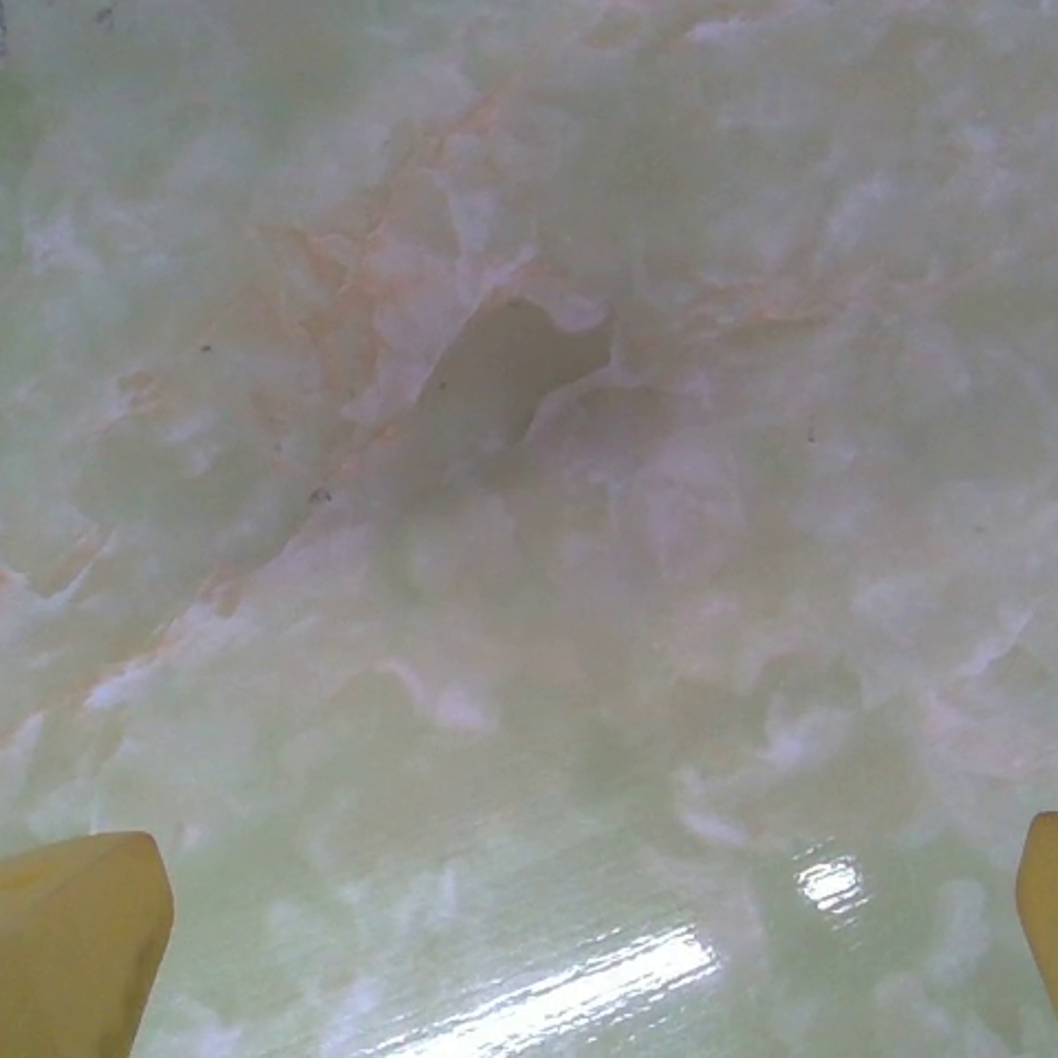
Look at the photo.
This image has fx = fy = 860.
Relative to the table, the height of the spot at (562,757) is 0.000 metres.
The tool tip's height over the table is 0.100 metres.
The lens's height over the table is 0.194 metres.
